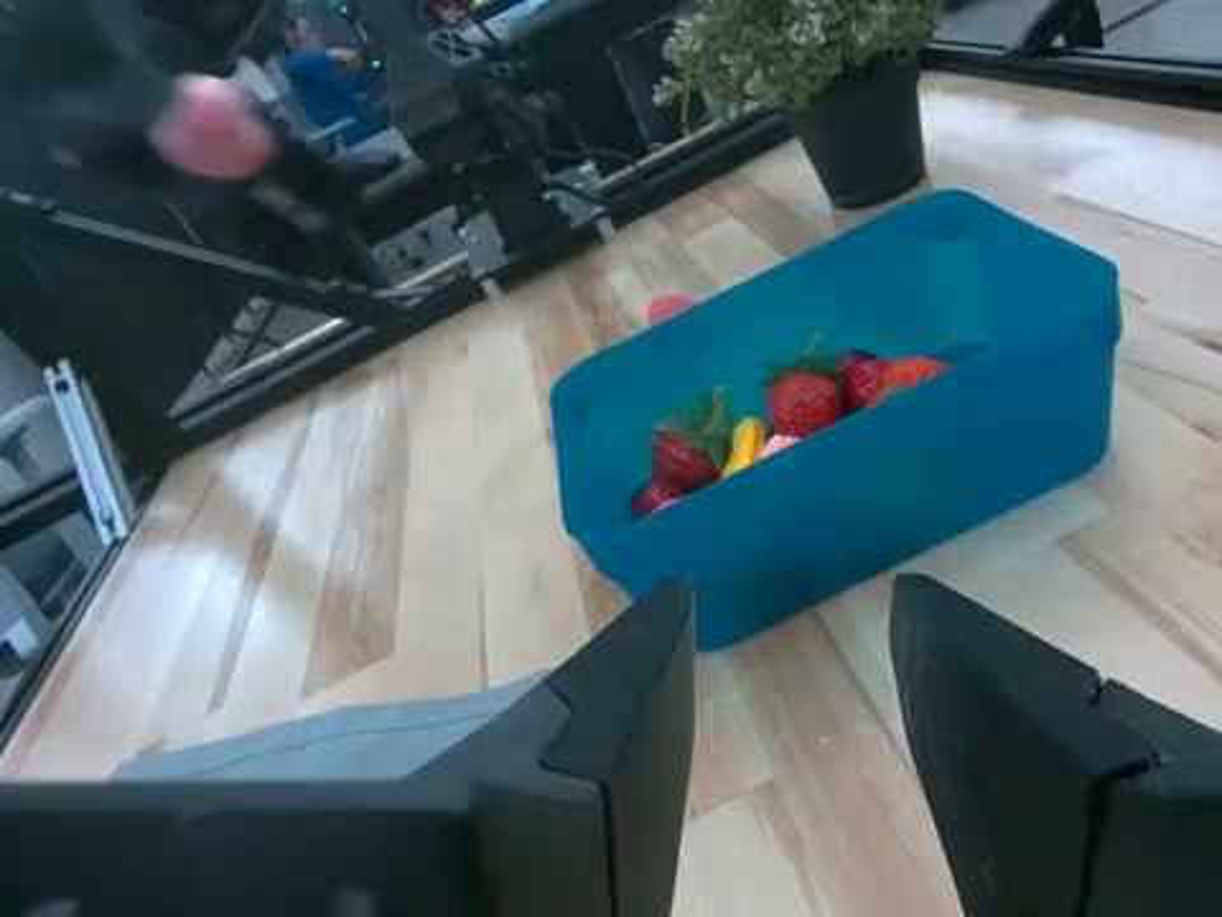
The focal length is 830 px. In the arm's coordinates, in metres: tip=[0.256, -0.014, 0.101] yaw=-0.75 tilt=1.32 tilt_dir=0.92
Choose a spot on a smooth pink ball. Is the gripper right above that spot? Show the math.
Smooth pink ball: pixel (212, 138)
Where the gripper would land: below the picture
Error right in the picture: about -0.182 m
Error up in the picture: about 0.232 m
Picture right, in the arm's axes = (cos(yaw), sin(yaw)) = (cos(-0.75), sin(-0.75)) = (0.732, -0.682)
Picture up, in the arm's axes = (-sin(yaw), cos(yaw)) = (0.682, 0.732)
Move = error right * picture right + error up * picture up = -0.182 * (0.732, -0.682) + 0.232 * (0.682, 0.732) = (0.025, 0.294) m
Target = tip + move = (0.256, -0.014) + (0.025, 0.294) = (0.281, 0.280) m
Distance to move = sqrt(0.025^2 + 0.294^2) = 0.295 m
Lined up (within 0.02 m)? 0.295 >= 0.02, so no
